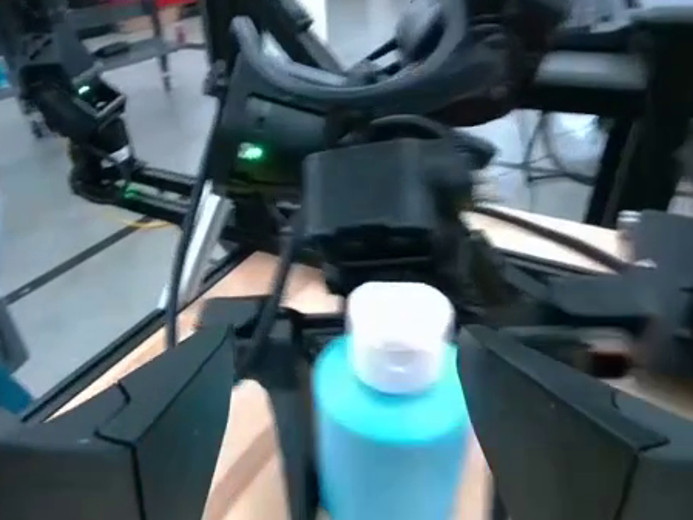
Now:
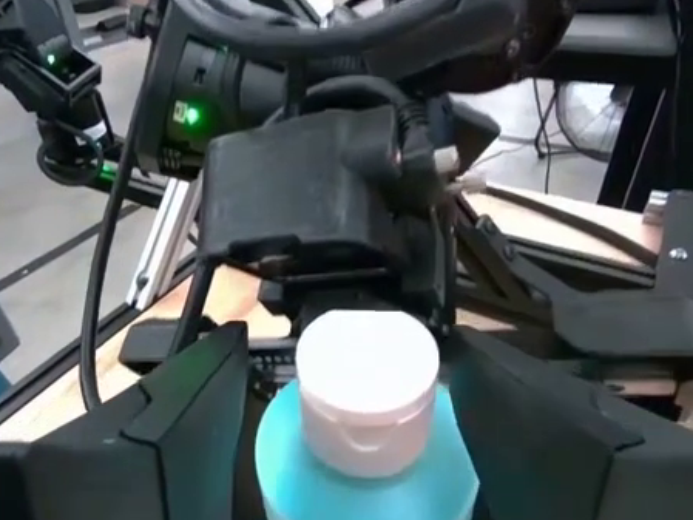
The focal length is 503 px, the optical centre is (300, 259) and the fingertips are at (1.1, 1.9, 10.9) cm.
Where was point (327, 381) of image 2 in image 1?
[377, 323]
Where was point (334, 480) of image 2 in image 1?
[371, 397]
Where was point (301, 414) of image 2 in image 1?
[354, 349]
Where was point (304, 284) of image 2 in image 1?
[362, 268]
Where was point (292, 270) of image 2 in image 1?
[355, 257]
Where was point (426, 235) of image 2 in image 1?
[454, 235]
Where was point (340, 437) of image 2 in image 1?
[380, 361]
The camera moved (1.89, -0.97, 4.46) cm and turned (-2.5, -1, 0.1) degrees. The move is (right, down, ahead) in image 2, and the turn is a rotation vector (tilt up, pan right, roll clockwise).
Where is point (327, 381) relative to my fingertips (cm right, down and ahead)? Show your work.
In image 1: (377, 323)
Lens distortion: small
Corrected for the turn = (377, 323) rotated by (2.5, 1, -0.1) degrees = (386, 301)
Disparity in y = 301 − 381 = -80 px
Pixels from centre = 301 − 259 = 42 px
Depth = (focal length × move down − pixels from centre × move ahead) ÷ disparity = (503 × (-0.97) − 42 × 4.46) ÷ (-80) = (-487.91 − 187.32) ÷ (-80) = -675.23 ÷ (-80) = 8.4 cm
Right of the camera = (x − centre x) × depth ÷ focal length = (327 − 300) × 8.4 ÷ 503 = 0.5 cm
Down from the camera = (y − centre y) × depth ÷ focal length = (381 − 259) × 8.4 ÷ 503 = 2.0 cm
Offset = (right, down, depth) − fingertips = (0.5, 2.0, 8.4) − (1.1, 1.9, 10.9) = (-0.6, 0.1, -2.5) cm
Would the fingertips close on that exact spot? yes
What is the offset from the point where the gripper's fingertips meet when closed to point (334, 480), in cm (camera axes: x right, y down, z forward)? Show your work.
In image 1: (371, 397)
Lens distortion: small
Corrected for the turn = (371, 397) rotated by (2.5, 1, -0.1) degrees = (379, 374)
Disparity in y = 374 − 480 = -106 px
Pixels from centre = 374 − 259 = 115 px
Depth = (focal length × move down − pixels from centre × move ahead) ÷ disparity = (503 × (-0.97) − 115 × 4.46) ÷ (-106) = (-487.91 − 512.9) ÷ (-106) = -1000.81 ÷ (-106) = 9.4 cm
Right of the camera = (x − centre x) × depth ÷ focal length = (334 − 300) × 9.4 ÷ 503 = 0.6 cm
Down from the camera = (y − centre y) × depth ÷ focal length = (480 − 259) × 9.4 ÷ 503 = 4.1 cm
Offset = (right, down, depth) − fingertips = (0.6, 4.1, 9.4) − (1.1, 1.9, 10.9) = (-0.5, 2.2, -1.5) cm
Would the fingertips close on that exact spot? maybe
